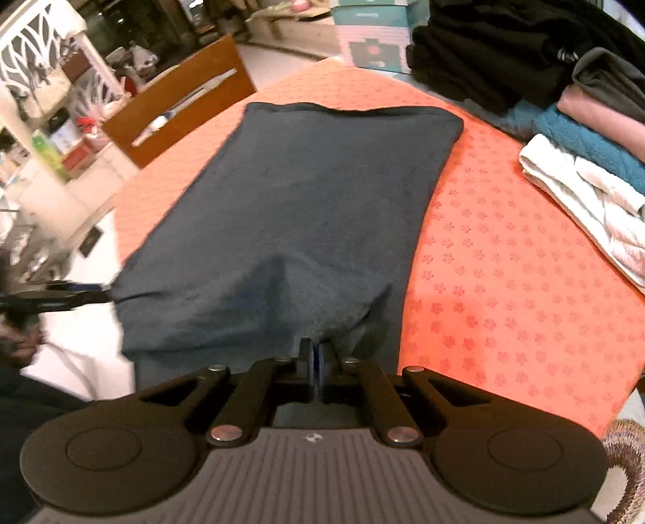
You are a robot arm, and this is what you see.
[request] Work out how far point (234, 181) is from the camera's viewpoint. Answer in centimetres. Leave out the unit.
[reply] 42.6
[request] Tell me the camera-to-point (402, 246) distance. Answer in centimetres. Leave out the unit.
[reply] 29.7
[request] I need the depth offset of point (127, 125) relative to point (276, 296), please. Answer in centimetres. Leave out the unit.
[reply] 30.4
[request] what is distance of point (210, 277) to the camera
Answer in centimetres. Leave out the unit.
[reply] 35.3
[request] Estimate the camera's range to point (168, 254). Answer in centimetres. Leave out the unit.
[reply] 39.7
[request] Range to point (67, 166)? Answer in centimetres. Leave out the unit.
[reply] 161.7
